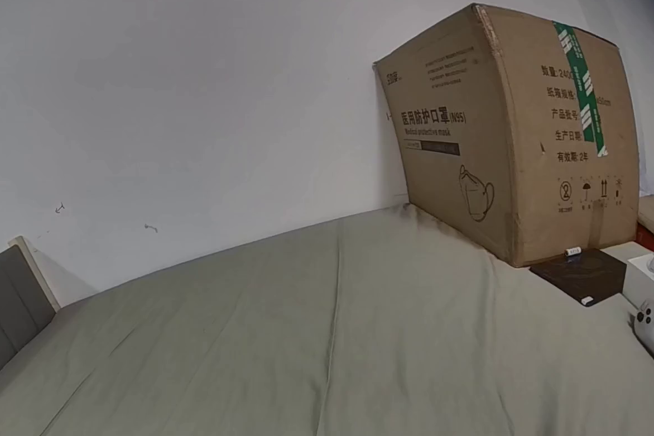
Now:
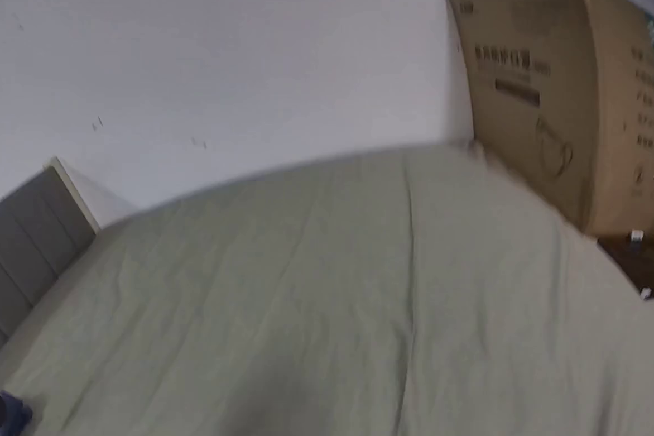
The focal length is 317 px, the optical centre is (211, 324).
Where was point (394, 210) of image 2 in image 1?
[322, 275]
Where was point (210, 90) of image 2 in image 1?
[160, 177]
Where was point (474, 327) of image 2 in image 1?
[392, 371]
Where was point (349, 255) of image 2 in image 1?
[275, 321]
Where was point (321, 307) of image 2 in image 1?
[243, 370]
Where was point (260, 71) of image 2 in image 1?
[205, 157]
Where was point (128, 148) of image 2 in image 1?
[87, 231]
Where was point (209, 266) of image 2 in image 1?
[149, 340]
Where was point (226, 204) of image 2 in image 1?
[173, 283]
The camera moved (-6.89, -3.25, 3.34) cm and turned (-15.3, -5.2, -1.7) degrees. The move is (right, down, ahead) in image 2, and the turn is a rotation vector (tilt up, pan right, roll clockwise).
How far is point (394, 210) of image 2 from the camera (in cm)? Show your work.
Same point in image 1: (322, 275)
Lens distortion: too large to triangulate
Depth by eye ≈ 55.7 cm
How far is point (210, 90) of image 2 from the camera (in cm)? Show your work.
Same point in image 1: (160, 177)
Lens distortion: too large to triangulate
Depth by eye ≈ 83.6 cm
